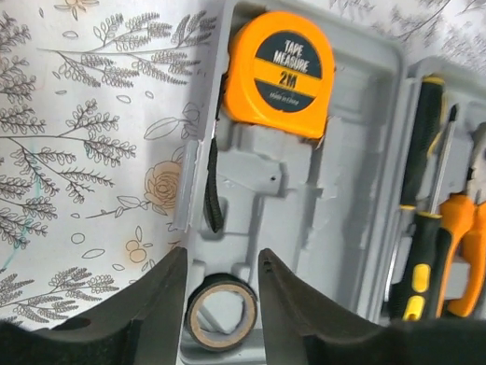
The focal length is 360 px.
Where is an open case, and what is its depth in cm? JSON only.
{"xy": [302, 195], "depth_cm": 21.8}
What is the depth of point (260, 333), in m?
0.223
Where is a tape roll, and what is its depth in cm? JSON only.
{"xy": [222, 314], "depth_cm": 20.3}
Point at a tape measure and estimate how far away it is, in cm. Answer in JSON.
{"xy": [280, 74], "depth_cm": 18.3}
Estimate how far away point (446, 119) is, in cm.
24.0
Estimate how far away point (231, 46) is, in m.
0.182
